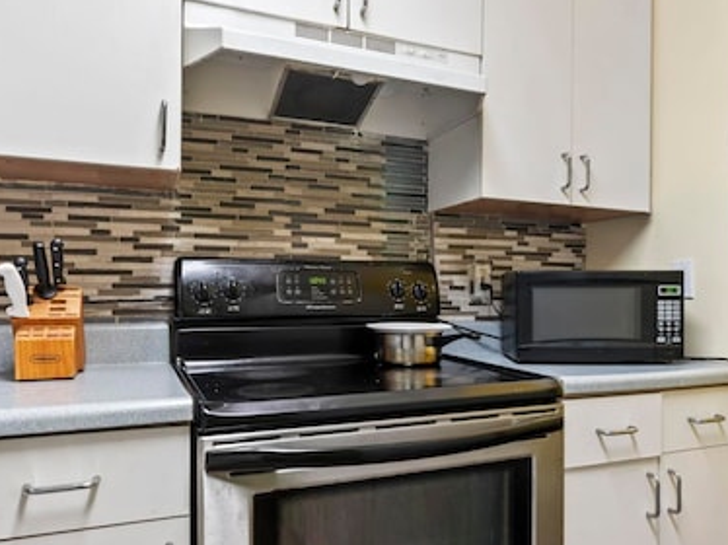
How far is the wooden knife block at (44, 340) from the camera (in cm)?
132.6
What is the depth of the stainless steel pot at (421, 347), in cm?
168.7
